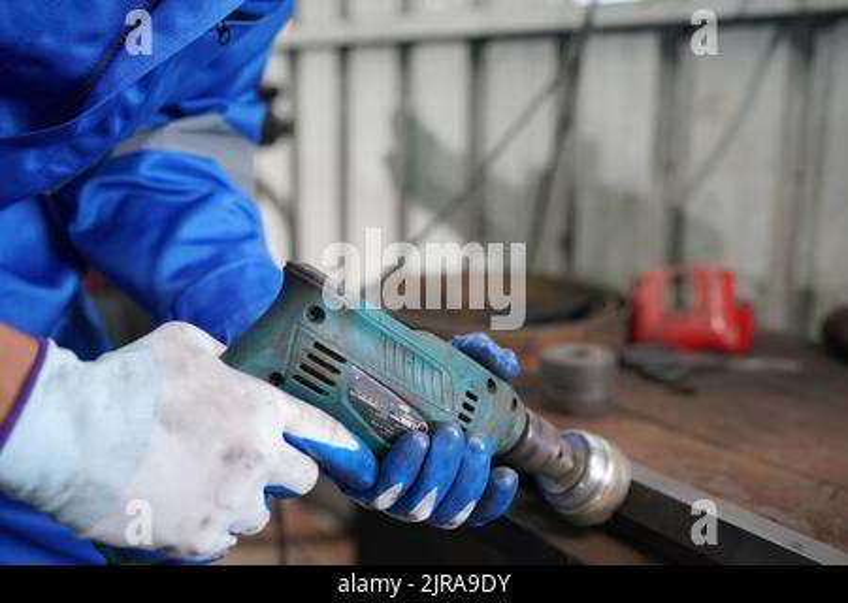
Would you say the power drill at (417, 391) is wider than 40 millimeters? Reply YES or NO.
YES
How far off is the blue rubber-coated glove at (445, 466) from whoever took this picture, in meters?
0.858
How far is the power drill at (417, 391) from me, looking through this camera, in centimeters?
86.7
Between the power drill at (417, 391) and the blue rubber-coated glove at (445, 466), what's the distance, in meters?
0.053
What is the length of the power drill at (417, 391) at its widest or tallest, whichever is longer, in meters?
0.261
